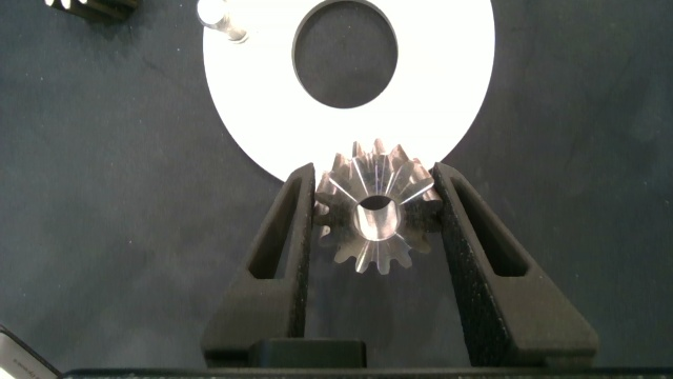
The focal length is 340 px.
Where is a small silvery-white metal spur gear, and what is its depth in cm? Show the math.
Position in the image: (389, 216)
Edge pixels: (360, 272), (389, 151)
Apparent span = sqrt((389 - 360)^2 + (272 - 151)^2) = 124 px
Actual span ≈ 4.1 cm
Depth = focal length * actual span / apparent span = 340 * 4.1 / 124 = 11.2 cm
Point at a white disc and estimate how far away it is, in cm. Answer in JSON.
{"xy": [290, 132], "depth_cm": 17.3}
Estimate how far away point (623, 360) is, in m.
0.187
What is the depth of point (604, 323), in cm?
18.3
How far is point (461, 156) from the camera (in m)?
0.169
